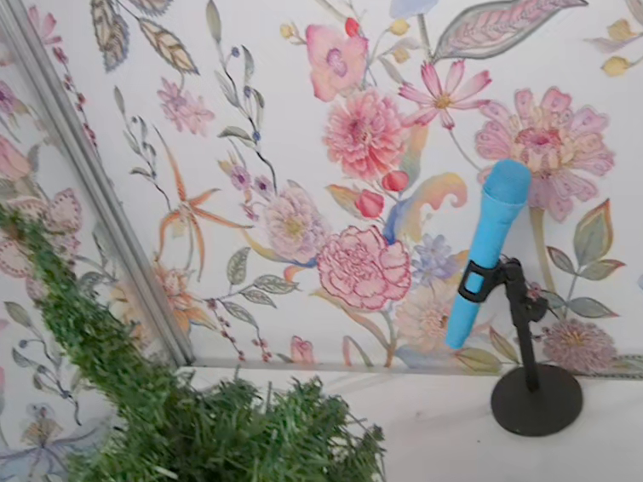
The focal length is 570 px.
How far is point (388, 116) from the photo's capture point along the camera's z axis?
27.30 inches

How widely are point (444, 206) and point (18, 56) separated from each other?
2.211 ft

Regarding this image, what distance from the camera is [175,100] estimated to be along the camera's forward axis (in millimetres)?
845

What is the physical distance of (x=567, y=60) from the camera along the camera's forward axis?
571 millimetres

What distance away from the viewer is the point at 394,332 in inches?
33.16

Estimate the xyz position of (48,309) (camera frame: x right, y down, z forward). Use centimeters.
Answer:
(-11.5, 2.8, 25.6)

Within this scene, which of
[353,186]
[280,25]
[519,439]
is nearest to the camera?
[519,439]

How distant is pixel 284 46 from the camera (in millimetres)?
722

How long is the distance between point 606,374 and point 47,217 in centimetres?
86.1

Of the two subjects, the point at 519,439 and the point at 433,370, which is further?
the point at 433,370

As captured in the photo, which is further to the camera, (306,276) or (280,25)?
(306,276)

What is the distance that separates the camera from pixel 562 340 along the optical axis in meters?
0.711

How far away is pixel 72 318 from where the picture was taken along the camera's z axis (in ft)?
0.851

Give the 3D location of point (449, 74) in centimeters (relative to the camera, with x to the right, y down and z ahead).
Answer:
(14.5, -17.1, 63.6)

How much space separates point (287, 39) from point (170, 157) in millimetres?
286

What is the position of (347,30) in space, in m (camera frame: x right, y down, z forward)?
(0.033, -0.224, 0.673)

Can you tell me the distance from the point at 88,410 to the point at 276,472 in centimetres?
81.4

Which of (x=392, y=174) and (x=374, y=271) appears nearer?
(x=392, y=174)

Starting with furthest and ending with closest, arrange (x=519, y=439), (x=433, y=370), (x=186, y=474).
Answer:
(x=433, y=370) > (x=519, y=439) > (x=186, y=474)

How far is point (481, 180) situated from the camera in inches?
26.36

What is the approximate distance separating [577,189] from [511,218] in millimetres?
104

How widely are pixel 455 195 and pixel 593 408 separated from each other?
11.49 inches

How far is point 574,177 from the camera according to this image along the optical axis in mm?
615
